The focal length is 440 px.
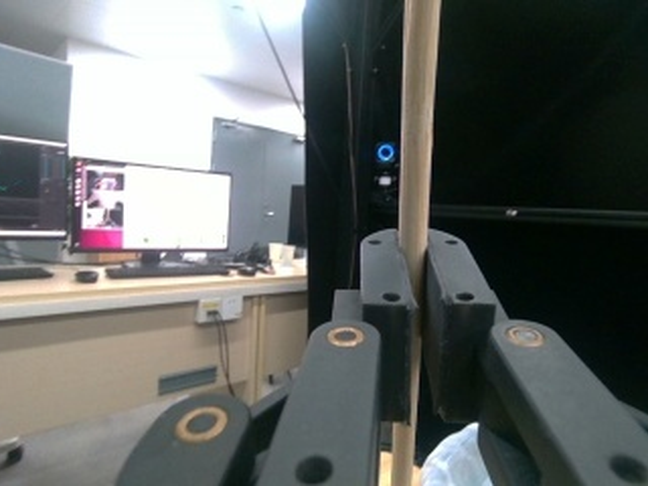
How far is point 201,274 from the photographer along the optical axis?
5.797ft

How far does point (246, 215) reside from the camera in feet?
16.353

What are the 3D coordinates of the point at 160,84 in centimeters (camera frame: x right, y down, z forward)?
(-152.6, -150.2, 426.7)

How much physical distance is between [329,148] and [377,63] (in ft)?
1.218

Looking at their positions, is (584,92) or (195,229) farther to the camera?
(195,229)

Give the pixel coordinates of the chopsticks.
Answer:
(418,132)

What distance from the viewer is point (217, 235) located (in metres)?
2.041

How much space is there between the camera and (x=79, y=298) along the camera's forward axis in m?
1.379

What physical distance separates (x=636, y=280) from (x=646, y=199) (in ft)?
0.669

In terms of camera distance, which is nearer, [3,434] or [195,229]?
[3,434]

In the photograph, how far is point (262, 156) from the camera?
16.634 ft

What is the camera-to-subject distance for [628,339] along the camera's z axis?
3.459 feet

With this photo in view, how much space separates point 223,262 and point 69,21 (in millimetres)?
2929

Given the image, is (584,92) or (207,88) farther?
(207,88)

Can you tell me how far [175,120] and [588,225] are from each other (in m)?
4.070

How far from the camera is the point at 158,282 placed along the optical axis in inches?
62.86

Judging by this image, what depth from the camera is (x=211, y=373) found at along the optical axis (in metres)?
1.691

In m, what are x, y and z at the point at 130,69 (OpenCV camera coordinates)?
(-1.731, -1.562, 4.093)
